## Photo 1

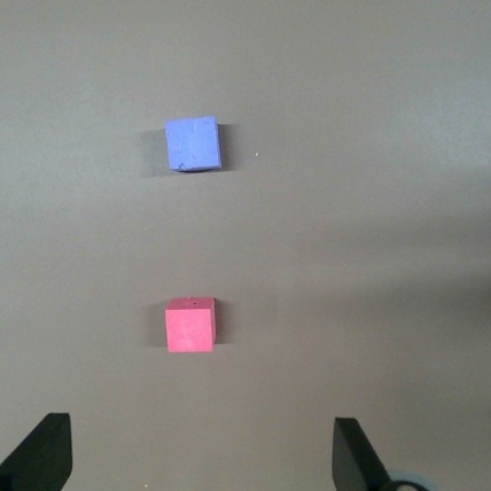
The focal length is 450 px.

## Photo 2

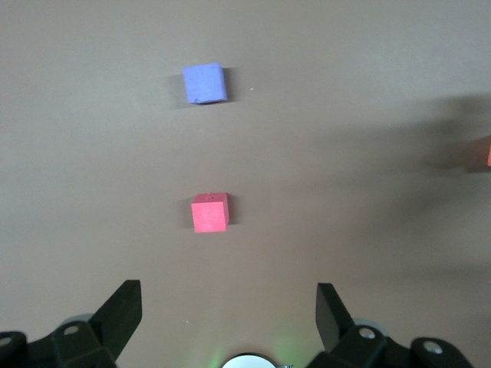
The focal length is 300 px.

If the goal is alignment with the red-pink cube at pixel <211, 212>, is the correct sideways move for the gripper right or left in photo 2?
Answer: left
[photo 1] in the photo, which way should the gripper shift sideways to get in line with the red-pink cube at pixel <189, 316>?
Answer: left
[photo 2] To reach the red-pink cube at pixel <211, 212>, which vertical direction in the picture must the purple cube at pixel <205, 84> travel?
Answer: down
